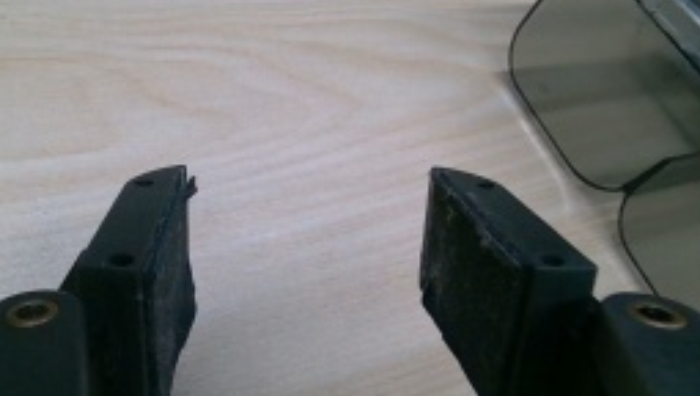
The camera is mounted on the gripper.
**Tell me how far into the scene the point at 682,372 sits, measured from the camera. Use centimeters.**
6.6

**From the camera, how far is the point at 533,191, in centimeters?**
17.9

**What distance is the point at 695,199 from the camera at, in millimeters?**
158

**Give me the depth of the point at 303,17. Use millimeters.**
183

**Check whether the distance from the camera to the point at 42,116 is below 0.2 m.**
yes

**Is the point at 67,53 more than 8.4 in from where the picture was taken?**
no

